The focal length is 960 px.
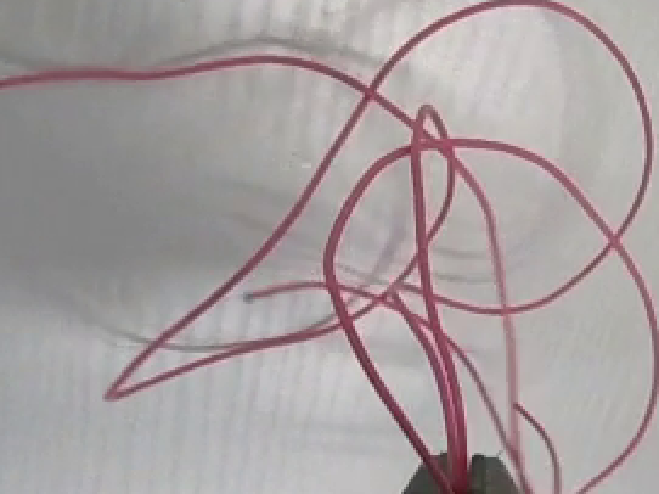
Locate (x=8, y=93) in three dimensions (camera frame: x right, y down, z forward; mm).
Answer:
(-51, -23, 161)

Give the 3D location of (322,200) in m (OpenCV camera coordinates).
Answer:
(-0.002, -0.008, 0.179)

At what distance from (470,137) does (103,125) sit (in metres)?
0.07

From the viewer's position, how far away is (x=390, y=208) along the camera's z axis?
18.2cm

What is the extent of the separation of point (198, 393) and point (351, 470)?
3.8 centimetres

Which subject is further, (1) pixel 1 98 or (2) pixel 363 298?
(2) pixel 363 298

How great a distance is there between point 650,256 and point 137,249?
0.11m

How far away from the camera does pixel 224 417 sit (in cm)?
18.9

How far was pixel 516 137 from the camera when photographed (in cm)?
18.4

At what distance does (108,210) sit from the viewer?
170 mm

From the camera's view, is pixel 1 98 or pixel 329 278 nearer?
pixel 1 98

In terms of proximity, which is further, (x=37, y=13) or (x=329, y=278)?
(x=329, y=278)

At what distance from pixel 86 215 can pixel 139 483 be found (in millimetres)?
56

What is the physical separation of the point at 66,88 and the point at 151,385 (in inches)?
2.21

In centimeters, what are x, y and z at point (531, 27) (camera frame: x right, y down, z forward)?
(3.6, -4.0, 17.7)

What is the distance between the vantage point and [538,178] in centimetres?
18.8

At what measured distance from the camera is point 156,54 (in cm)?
16.4

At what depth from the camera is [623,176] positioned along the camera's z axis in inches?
7.57

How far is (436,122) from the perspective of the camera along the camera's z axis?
179mm

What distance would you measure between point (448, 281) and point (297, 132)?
0.04 metres

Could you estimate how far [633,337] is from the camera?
0.21 metres
